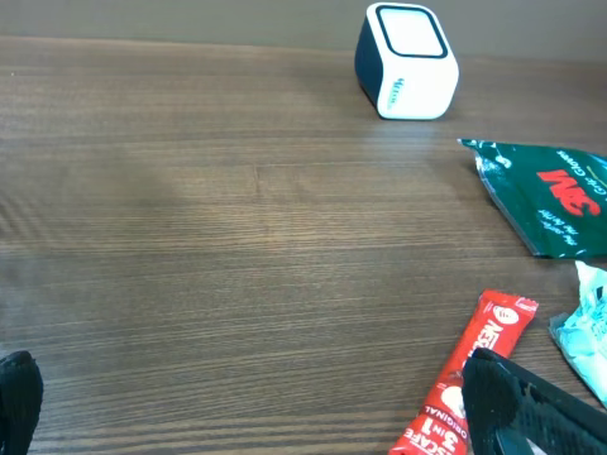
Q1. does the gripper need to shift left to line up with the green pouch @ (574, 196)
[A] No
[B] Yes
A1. A

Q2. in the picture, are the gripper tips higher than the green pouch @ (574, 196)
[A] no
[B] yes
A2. A

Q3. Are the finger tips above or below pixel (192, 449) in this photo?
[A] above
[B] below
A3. A

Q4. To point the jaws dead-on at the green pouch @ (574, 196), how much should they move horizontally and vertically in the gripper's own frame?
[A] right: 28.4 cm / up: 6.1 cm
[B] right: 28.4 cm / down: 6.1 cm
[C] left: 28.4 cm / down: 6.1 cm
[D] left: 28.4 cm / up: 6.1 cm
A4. B

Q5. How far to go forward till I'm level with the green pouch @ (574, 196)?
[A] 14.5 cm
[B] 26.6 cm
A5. B

